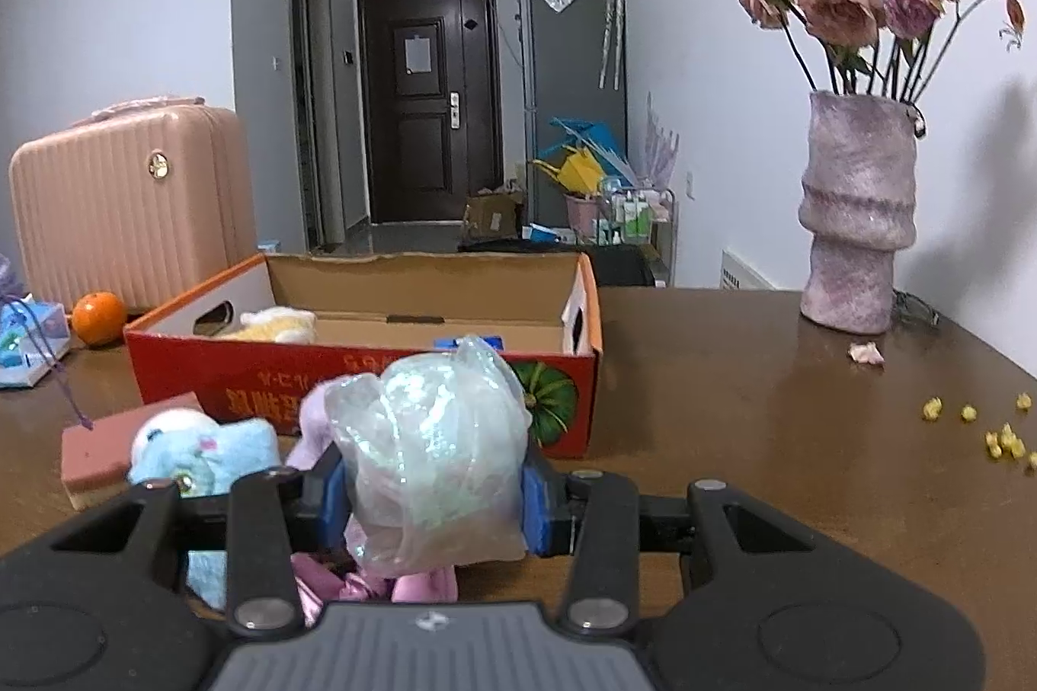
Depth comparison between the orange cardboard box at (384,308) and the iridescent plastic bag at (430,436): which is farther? The orange cardboard box, by depth.
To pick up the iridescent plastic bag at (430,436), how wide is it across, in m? Around 0.038 meters, I'd say.
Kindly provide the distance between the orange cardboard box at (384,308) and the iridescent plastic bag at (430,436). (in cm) Approximately 44.9 centimeters.
